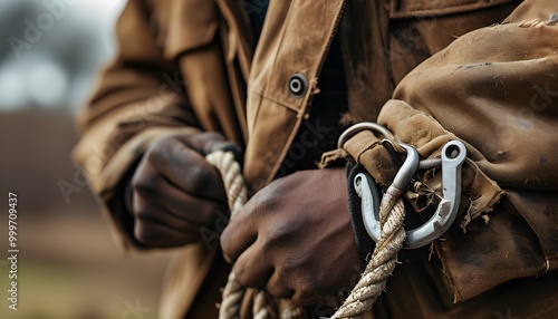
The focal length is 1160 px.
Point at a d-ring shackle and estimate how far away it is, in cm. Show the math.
Location: (401, 184)
Edge pixels: (364, 222), (465, 156)
Size in the image = sqrt((465 - 364)^2 + (222 - 156)^2) = 121 px
True size: about 9.0 cm
Depth = focal length * true size / size in the image = 1160 * 9.0 / 121 = 86.3 cm
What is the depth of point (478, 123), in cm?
88.2
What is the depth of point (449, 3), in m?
0.981
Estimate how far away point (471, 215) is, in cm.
86.2
